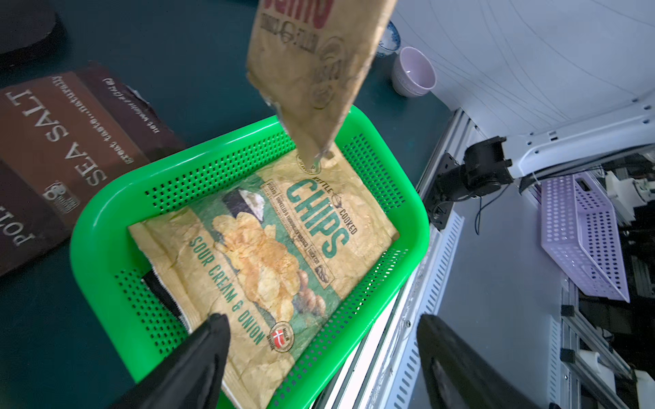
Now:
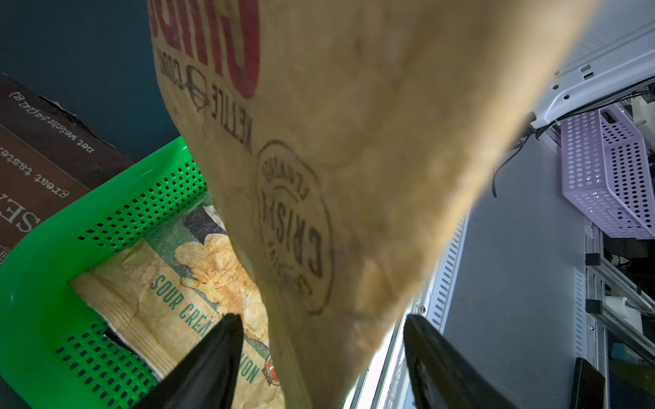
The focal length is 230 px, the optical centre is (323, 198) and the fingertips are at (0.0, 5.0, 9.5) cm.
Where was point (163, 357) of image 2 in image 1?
[188, 305]
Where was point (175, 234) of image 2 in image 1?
[215, 206]
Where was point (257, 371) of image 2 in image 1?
[263, 337]
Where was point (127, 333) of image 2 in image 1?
[164, 278]
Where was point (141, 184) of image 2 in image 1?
[198, 161]
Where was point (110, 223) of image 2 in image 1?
[168, 187]
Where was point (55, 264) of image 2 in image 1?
[124, 209]
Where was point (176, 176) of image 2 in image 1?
[224, 161]
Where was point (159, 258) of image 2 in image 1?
[200, 222]
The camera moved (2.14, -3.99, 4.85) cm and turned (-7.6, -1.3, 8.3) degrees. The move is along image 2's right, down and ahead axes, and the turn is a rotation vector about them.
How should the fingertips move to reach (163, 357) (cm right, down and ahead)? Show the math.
Same point in image 1: (188, 305)
Lens distortion: small
Corrected for the turn = (188, 305) rotated by (7.6, 1.3, -8.3) degrees = (216, 285)
Disparity in y = 285 - 357 = -72 px
Pixels from centre = 285 - 198 = 87 px
Depth = (focal length × move down - pixels from centre × move ahead) / disparity = (230 × (-3.99) - 87 × 4.85) / (-72) = (-917.7 - 421.95) / (-72) = -1339.65 / (-72) = 18.6 cm
Right of the camera ≈ -13.1 cm
Down from the camera ≈ 12.1 cm
From the fingertips = (right, down, depth) - fingertips = (-13.1, 12.1, 18.6) - (0.0, 5.0, 9.5) = (-13.1, 7.1, 9.1) cm
Between the fingers? no
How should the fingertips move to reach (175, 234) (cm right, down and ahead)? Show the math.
Same point in image 1: (215, 206)
Lens distortion: small
Corrected for the turn = (215, 206) rotated by (7.6, 1.3, -8.3) degrees = (221, 191)
Disparity in x = 221 - 175 = 46 px
Pixels from centre = 221 - 323 = -102 px
Depth = (focal length × move right - pixels from centre × move ahead) / disparity = (230 × 2.14 - (-102) × 4.85) / 46 = (492.2 - (-494.7)) / 46 = 986.9 / 46 = 21.5 cm
Right of the camera ≈ -13.9 cm
Down from the camera ≈ 3.1 cm
From the fingertips = (right, down, depth) - fingertips = (-13.9, 3.1, 21.5) - (0.0, 5.0, 9.5) = (-13.9, -1.9, 12.0) cm
Between the fingers? no
